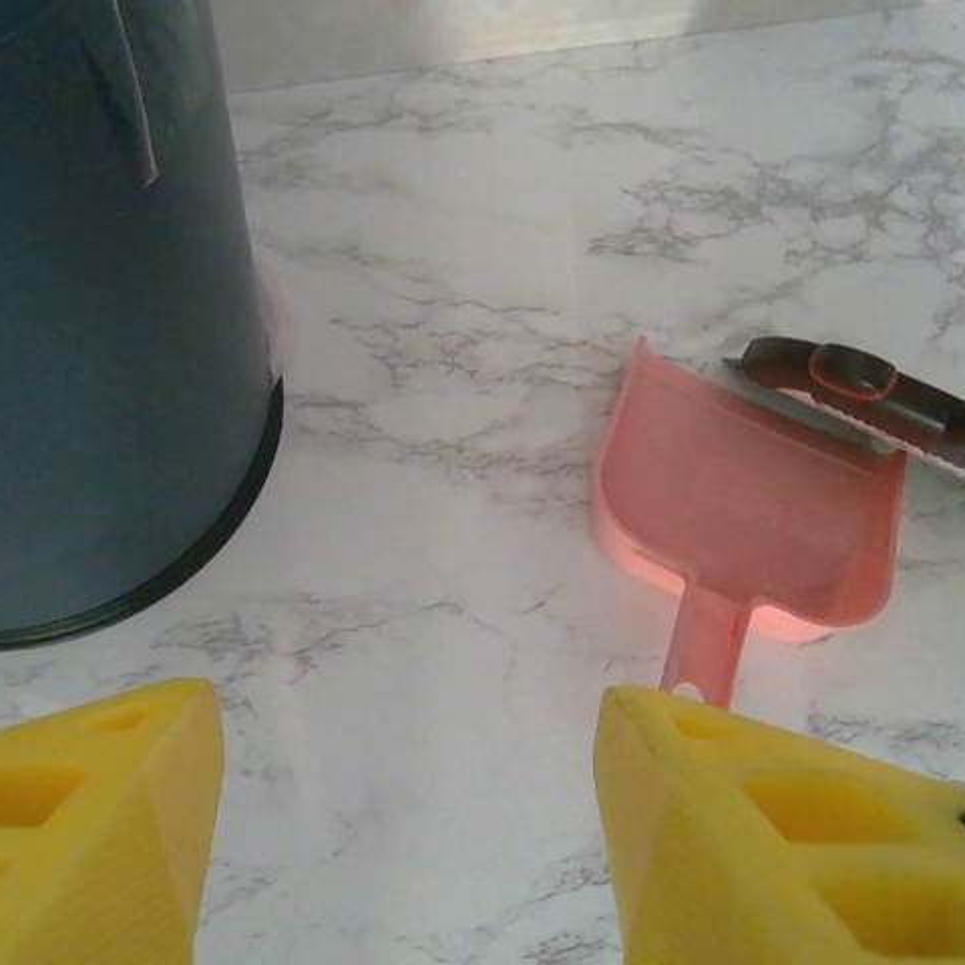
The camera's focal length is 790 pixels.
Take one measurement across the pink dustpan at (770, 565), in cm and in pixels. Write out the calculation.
Real span: about 13.1 cm
Edges: (594, 489), (876, 611)
Apparent span = sqrt((876 - 594)^2 + (611 - 489)^2) = 307 px
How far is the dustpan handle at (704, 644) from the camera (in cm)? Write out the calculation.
Real span: about 2.9 cm
Edges: (674, 636), (740, 654)
Apparent span = sqrt((740 - 674)^2 + (654 - 636)^2) = 68 px
Depth = focal length * real span / apparent span = 790 * 2.9 / 68 = 33.7 cm
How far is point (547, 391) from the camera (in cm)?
40.3
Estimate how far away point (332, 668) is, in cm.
33.3
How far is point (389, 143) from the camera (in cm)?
47.4
